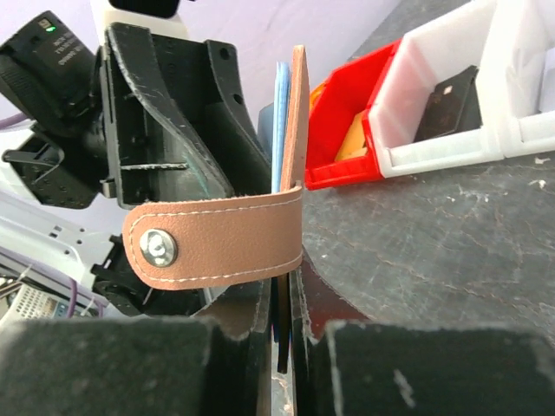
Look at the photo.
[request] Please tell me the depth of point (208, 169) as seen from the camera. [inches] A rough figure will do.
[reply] approximately 7in
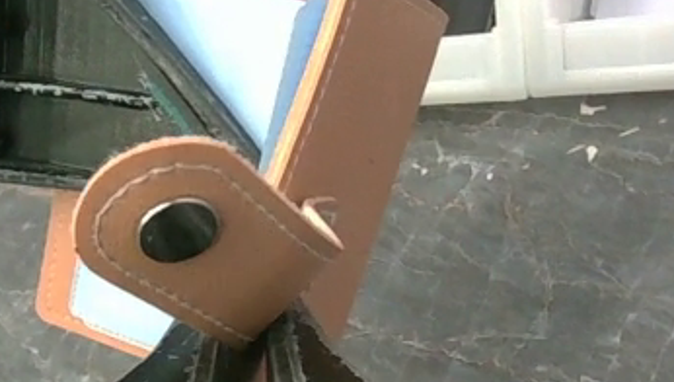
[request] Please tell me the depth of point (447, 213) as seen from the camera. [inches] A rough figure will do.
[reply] approximately 14in
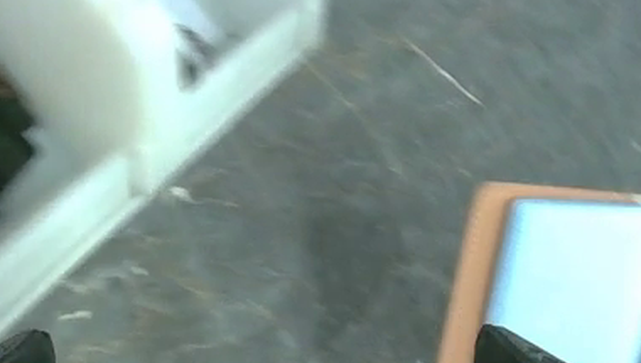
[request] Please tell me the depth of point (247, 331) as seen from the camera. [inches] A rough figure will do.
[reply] approximately 13in
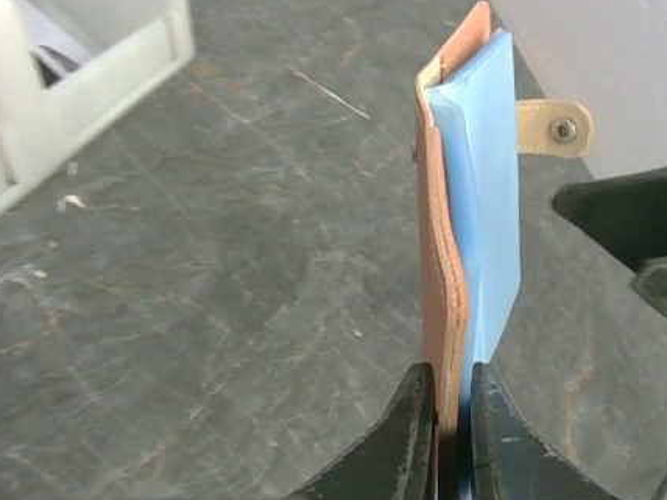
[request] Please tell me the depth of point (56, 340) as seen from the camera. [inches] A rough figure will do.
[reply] approximately 12in
